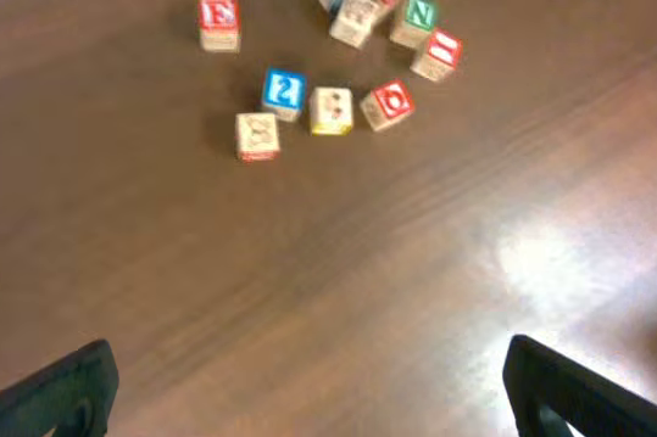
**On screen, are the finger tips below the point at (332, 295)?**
yes

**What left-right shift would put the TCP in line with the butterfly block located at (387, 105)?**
right by 6.3 cm

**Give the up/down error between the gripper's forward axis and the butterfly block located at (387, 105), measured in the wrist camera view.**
up by 1.1 cm

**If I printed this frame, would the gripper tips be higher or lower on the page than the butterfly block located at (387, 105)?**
lower

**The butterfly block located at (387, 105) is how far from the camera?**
34.2 cm

